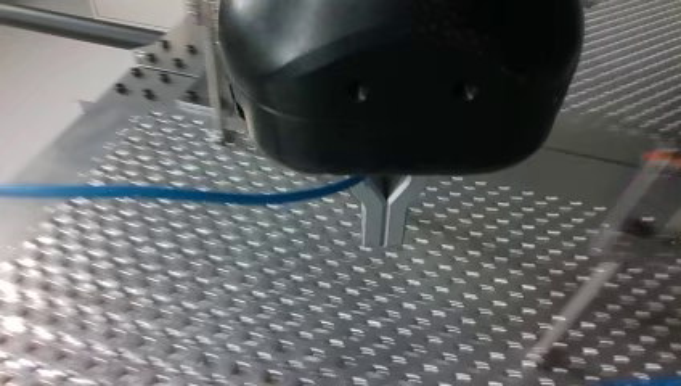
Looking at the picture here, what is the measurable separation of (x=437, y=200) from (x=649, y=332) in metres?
0.173

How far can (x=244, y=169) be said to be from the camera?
41.2 cm

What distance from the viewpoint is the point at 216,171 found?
407 mm

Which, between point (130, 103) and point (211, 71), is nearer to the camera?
point (211, 71)

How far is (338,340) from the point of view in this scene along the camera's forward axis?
0.308 metres

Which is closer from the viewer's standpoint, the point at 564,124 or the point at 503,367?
the point at 503,367

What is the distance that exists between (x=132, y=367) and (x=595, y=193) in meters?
0.382

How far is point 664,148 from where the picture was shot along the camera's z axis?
47.5cm

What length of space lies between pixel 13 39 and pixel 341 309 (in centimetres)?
204.4

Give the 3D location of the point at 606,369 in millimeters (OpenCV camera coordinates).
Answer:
(164, 101, 309)

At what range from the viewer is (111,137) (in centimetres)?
42.9

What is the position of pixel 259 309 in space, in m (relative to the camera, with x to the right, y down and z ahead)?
(-0.057, 0.066, 0.320)

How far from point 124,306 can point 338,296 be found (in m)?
0.137

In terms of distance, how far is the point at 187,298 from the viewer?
321 mm

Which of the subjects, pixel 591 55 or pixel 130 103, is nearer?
pixel 130 103

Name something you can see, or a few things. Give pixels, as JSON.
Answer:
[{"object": "blue cable", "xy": [159, 193]}]

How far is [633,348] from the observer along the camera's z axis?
1.055 ft

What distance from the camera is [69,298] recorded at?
12.40 inches
